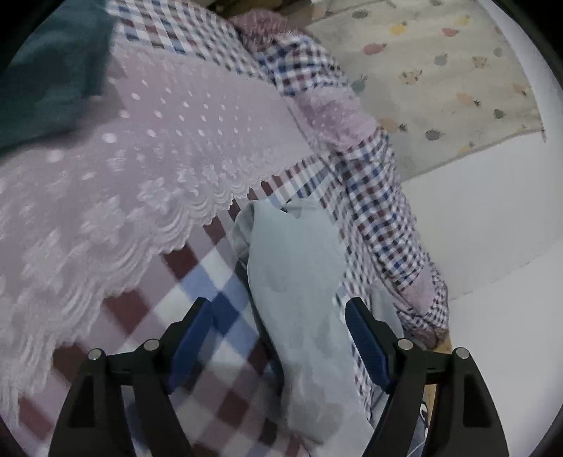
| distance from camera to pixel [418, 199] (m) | 1.072 |
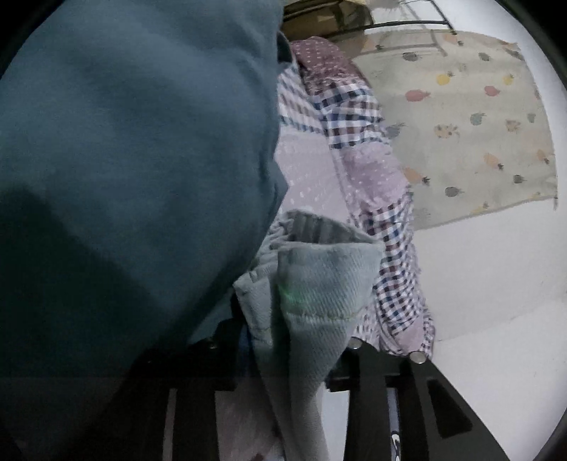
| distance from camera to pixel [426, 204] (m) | 1.040 |
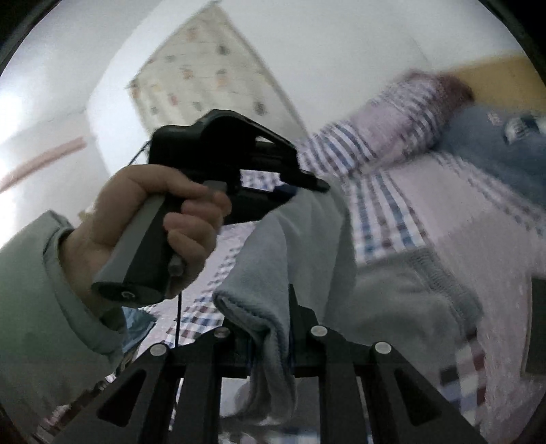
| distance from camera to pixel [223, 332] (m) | 0.081 |
